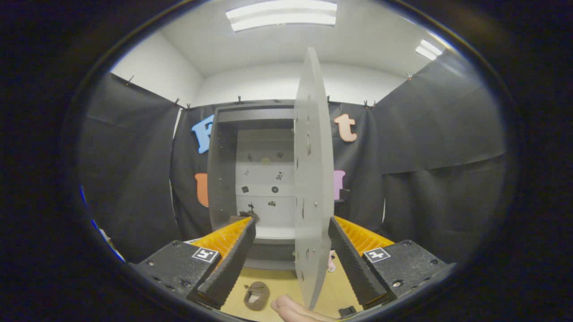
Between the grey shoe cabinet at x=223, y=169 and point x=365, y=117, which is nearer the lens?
Between the grey shoe cabinet at x=223, y=169 and point x=365, y=117, the nearer to the camera turns out to be the grey shoe cabinet at x=223, y=169.
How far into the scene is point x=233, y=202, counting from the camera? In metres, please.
Looking through the camera, point x=233, y=202 is about 0.755 metres away.
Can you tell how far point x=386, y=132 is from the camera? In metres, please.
Point x=386, y=132 lies at roughly 0.993 metres from the camera.
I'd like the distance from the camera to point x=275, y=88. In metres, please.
Point x=275, y=88 lies at roughly 1.297 metres from the camera.
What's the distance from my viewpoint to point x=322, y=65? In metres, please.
The range from the camera to point x=322, y=65 is 1.334 metres.
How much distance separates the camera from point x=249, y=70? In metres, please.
The camera sees point x=249, y=70 at a depth of 1.390 metres.
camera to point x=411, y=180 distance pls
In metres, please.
Point x=411, y=180 has a depth from the camera of 0.753 metres.
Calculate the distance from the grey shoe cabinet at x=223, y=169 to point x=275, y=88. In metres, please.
Measured in 3D, the distance from the grey shoe cabinet at x=223, y=169 to point x=275, y=88 is 1.142 metres.
